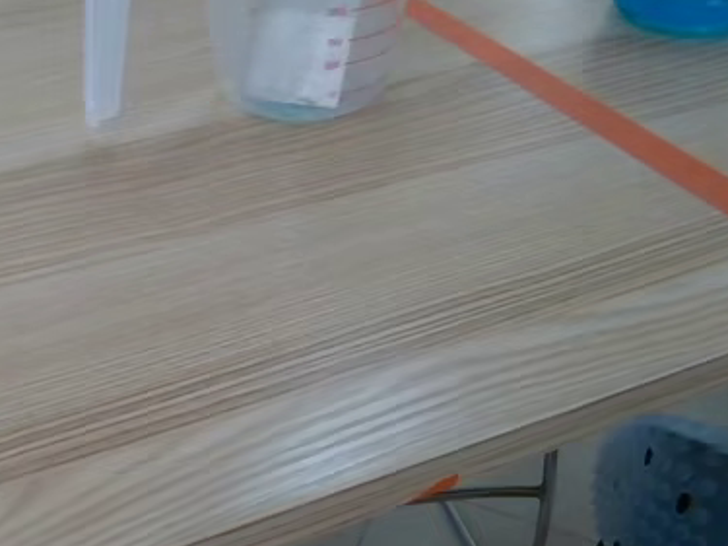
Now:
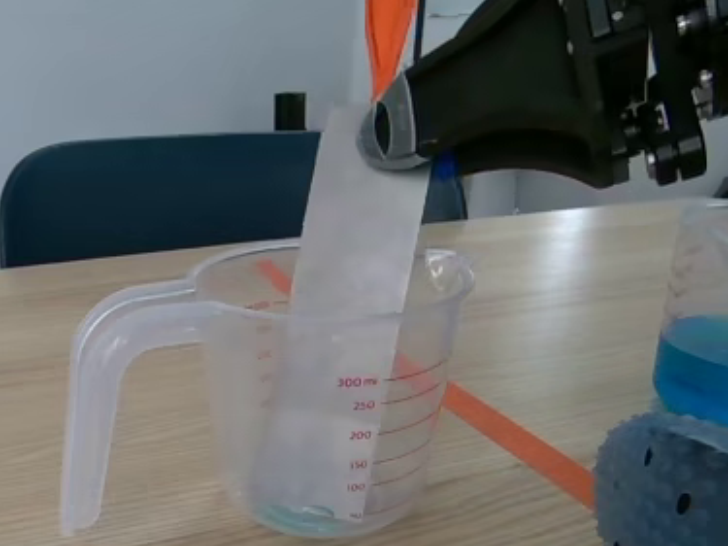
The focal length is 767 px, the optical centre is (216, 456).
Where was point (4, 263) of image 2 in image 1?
out of view
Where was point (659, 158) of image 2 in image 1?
out of view
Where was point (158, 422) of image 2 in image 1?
[156, 47]
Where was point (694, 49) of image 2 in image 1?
out of view
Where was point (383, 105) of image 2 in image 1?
out of view
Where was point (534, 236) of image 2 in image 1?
out of view
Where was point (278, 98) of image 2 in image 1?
out of view
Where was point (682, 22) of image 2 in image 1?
out of view
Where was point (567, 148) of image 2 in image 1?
out of view
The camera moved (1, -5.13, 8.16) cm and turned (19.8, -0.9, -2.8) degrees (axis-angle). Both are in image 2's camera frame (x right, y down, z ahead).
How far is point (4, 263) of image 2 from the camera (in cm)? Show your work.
In image 1: out of view, so can't triangulate
Estimated depth ≈ 67.2 cm
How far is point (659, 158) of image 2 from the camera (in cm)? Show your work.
In image 1: out of view, so can't triangulate
Estimated depth ≈ 22.5 cm
